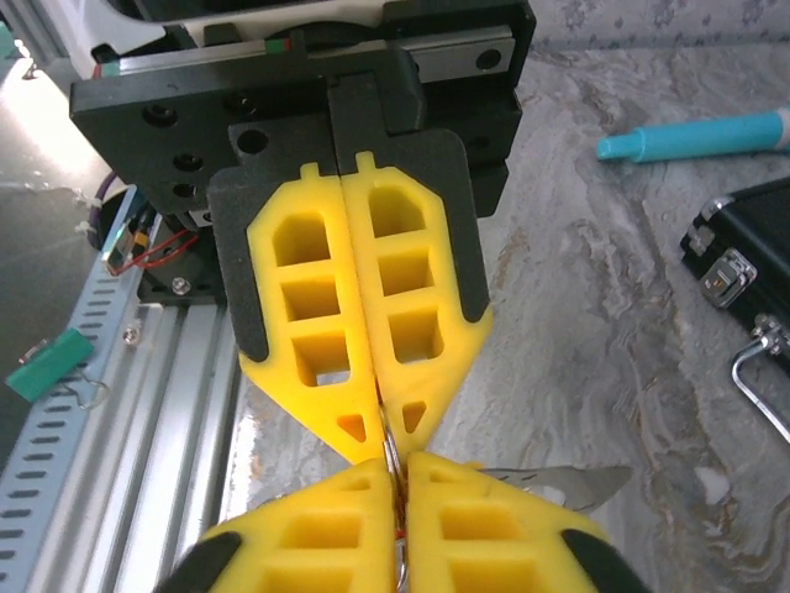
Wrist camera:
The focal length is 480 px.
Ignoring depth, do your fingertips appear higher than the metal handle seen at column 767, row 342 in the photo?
Nope
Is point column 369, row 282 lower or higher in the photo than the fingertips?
Higher
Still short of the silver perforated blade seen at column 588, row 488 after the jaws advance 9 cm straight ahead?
Yep
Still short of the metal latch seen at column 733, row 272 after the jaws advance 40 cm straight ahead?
Nope
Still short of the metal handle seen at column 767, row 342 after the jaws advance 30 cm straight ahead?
Nope
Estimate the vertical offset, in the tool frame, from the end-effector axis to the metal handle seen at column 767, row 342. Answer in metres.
down by 0.089
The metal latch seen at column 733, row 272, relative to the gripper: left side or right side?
right
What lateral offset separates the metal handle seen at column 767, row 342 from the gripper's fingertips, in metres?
right by 0.243
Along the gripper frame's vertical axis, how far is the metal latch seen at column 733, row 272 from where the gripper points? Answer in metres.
down by 0.053
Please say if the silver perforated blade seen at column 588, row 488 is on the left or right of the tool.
right
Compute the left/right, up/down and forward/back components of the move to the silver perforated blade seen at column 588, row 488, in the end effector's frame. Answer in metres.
right by 0.113, then down by 0.153, then forward by 0.139
